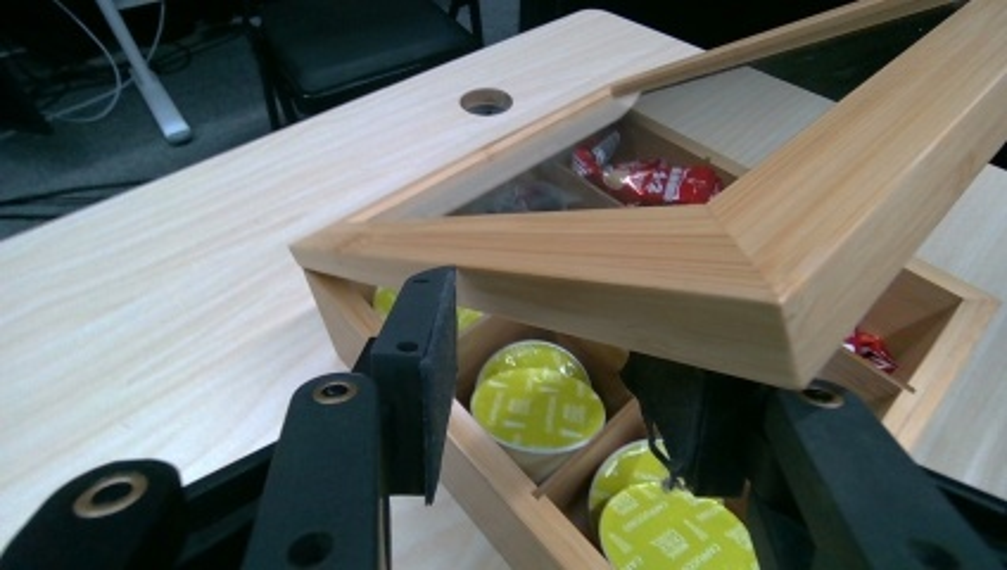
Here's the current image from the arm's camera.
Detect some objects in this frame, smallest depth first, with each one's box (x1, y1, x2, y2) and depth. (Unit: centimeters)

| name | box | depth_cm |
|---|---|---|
| wooden box | [292, 28, 1007, 568] | 7.2 |
| green lidded cup | [598, 482, 758, 570] | 18.0 |
| green lidded cup | [470, 368, 606, 482] | 20.0 |
| green lidded cup | [587, 439, 670, 530] | 20.5 |
| green lidded cup | [477, 340, 591, 385] | 23.1 |
| red candy wrapper | [843, 328, 898, 373] | 26.2 |
| red candy wrapper | [572, 131, 620, 183] | 30.6 |
| black chair | [245, 0, 482, 128] | 96.7 |

